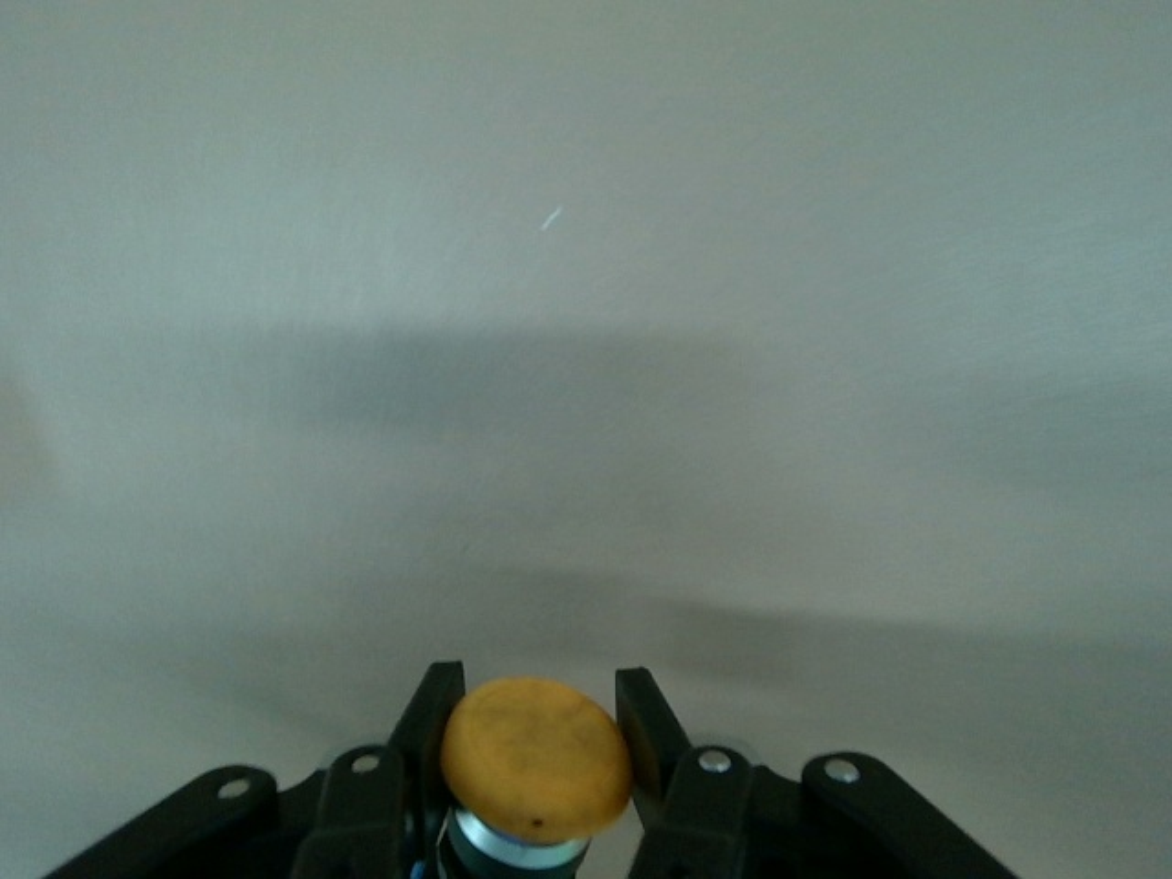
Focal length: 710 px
**Question:** please estimate depth for the button
In centimetres, please.
**Answer:** 12.8 cm

**Question:** From this photo, how wide is the button, in centimetres?
**Answer:** 3.6 cm

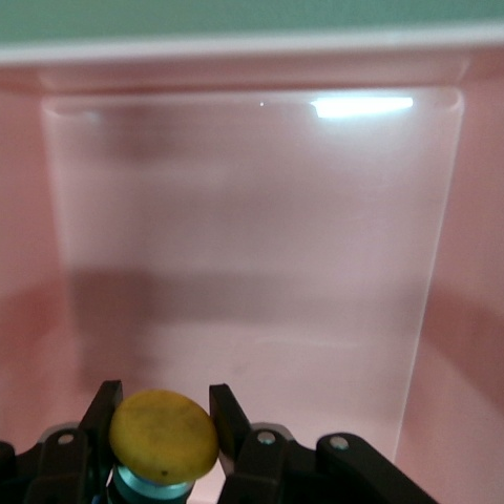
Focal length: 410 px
**Question:** please estimate depth for the button
In centimetres, please.
**Answer:** 13.0 cm

